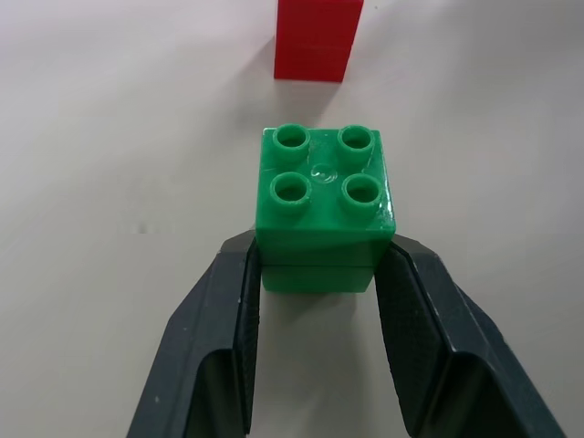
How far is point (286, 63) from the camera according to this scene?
16.4 centimetres

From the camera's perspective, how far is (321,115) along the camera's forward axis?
6.31 inches

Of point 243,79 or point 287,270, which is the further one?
point 243,79

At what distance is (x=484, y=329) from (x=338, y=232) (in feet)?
0.112

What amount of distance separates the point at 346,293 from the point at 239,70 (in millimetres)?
120

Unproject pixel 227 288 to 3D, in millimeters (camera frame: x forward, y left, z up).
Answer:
(69, 12, -13)

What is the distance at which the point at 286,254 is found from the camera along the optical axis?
0.299ft

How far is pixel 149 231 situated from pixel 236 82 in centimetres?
8.5

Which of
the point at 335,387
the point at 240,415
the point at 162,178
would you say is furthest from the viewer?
the point at 162,178

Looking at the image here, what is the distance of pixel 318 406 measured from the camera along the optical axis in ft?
0.306

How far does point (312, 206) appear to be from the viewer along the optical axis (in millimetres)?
84

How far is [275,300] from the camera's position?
0.107 m

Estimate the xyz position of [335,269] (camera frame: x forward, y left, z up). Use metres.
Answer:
(0.098, -0.012, -0.013)

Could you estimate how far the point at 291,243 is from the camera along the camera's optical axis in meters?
0.086

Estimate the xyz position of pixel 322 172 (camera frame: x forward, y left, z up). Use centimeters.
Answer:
(8.9, -0.8, 1.2)

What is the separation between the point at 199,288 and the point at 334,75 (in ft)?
0.434

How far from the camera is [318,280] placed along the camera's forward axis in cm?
10.6

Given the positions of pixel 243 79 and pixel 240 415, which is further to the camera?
pixel 243 79

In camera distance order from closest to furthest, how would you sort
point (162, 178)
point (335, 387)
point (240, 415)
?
1. point (240, 415)
2. point (335, 387)
3. point (162, 178)

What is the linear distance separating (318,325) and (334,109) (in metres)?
0.101

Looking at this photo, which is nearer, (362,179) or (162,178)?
(362,179)

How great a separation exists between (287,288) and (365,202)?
3.5 cm

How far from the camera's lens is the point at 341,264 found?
95 millimetres
